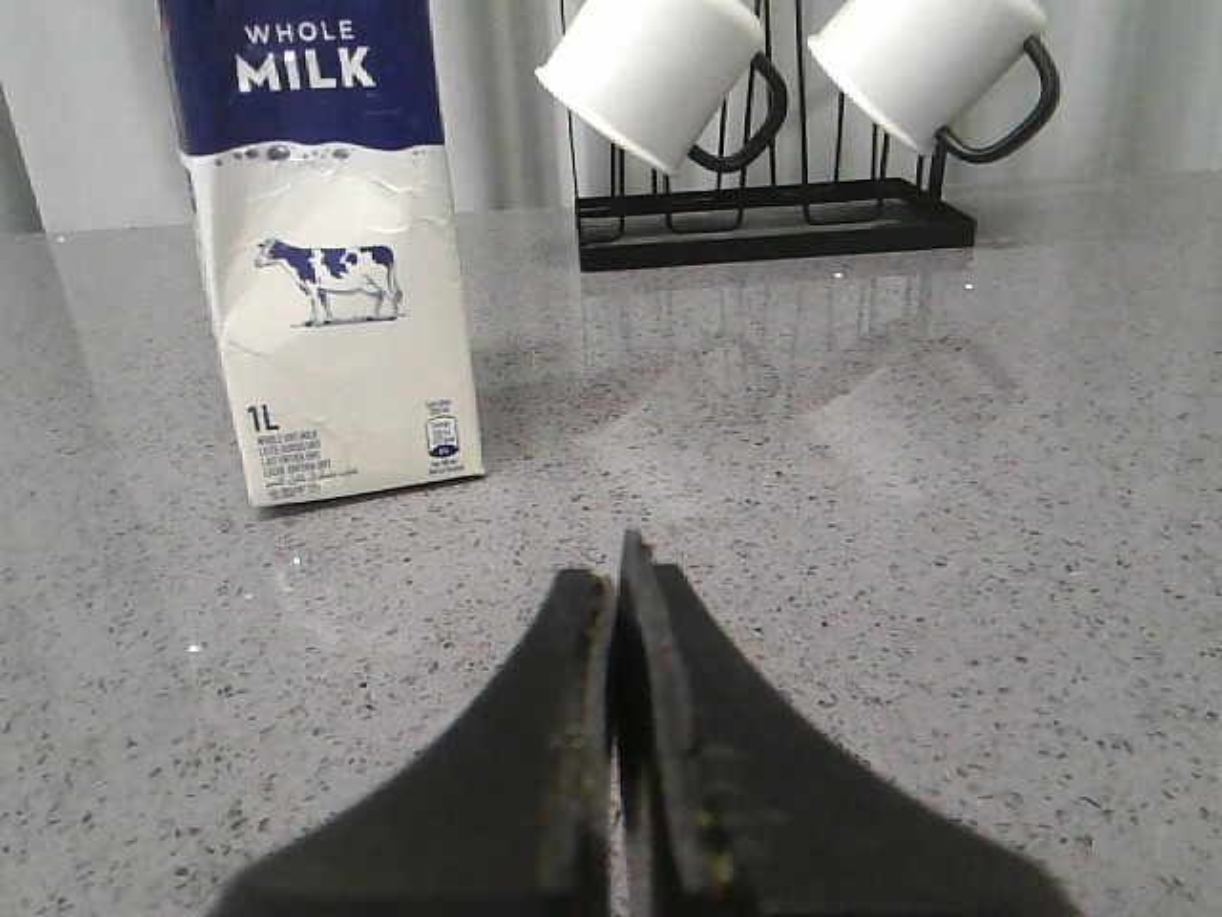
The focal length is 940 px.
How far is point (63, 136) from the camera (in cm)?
66.7
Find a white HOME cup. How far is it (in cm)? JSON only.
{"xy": [913, 62], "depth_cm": 47.0}
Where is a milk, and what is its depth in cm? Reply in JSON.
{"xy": [308, 109], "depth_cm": 25.9}
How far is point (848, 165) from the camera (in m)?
0.667
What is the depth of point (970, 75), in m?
0.477
